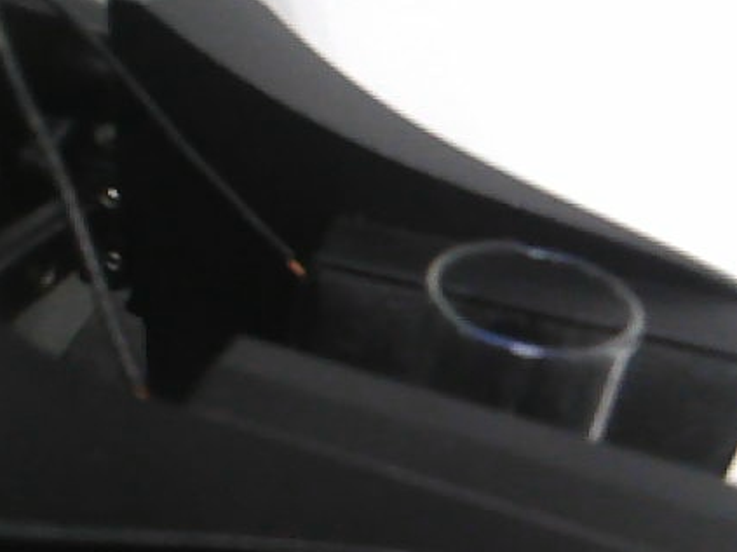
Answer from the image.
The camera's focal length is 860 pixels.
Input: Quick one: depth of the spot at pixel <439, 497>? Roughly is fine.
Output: 7 cm
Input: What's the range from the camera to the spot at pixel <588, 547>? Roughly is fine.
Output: 7 cm
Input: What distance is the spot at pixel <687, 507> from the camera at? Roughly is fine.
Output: 7 cm
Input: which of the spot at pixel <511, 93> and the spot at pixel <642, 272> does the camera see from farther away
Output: The spot at pixel <511, 93>
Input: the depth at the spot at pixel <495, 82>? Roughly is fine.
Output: 73 cm
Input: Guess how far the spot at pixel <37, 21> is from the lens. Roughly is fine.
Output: 14 cm
